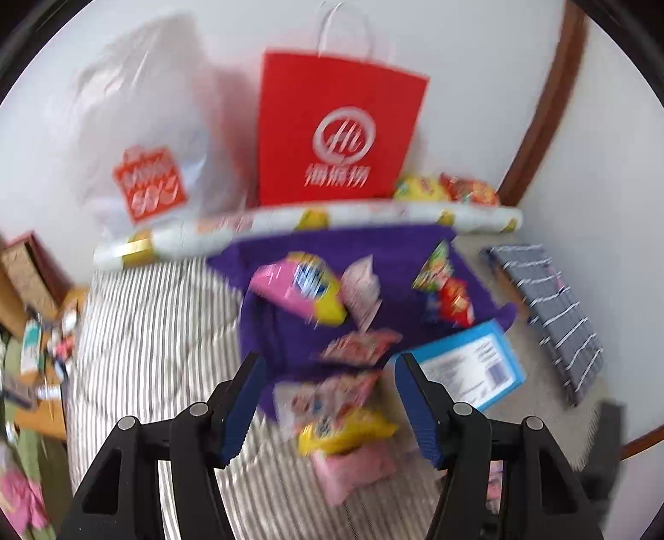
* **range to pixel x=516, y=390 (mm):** 270
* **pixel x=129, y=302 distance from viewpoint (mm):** 273
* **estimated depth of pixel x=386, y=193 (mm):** 432
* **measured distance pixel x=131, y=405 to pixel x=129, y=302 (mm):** 143
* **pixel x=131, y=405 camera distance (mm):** 189
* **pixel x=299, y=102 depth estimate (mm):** 279
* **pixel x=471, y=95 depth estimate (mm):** 420
